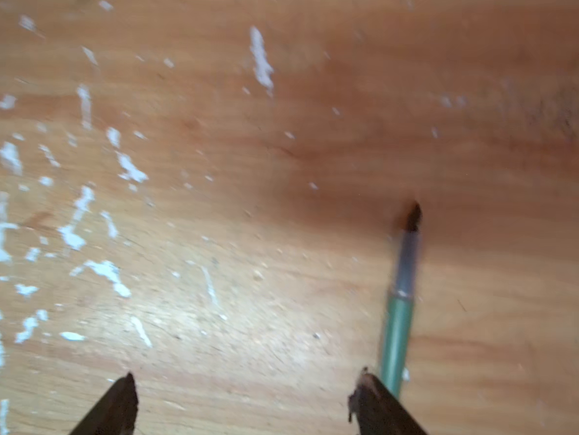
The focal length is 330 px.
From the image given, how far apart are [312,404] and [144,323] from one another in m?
0.106

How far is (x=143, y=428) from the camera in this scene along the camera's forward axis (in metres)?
0.197

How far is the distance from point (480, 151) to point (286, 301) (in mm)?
118

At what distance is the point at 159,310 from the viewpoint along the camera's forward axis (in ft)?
0.616

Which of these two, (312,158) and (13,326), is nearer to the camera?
(312,158)

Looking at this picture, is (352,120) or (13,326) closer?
(352,120)

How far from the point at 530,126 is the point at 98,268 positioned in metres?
0.236

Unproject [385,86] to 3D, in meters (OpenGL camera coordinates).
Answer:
(0.046, 0.060, -0.167)

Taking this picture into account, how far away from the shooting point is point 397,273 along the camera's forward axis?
17.7 centimetres

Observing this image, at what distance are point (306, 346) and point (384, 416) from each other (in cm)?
10.7

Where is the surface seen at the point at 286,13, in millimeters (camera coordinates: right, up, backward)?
(-2, 96, -164)

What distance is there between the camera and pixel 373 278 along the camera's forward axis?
179 millimetres

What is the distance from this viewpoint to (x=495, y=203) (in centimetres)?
17.1

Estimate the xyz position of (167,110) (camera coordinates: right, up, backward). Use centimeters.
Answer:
(-6.8, 5.5, -17.3)

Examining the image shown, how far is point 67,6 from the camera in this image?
6.63 inches

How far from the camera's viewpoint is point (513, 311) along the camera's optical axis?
0.177 meters

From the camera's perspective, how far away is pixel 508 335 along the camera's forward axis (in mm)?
179

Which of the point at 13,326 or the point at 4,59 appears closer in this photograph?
the point at 4,59

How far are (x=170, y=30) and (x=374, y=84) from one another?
11.0 centimetres

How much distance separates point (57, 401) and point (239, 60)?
22.7 cm

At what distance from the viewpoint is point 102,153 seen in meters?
0.178
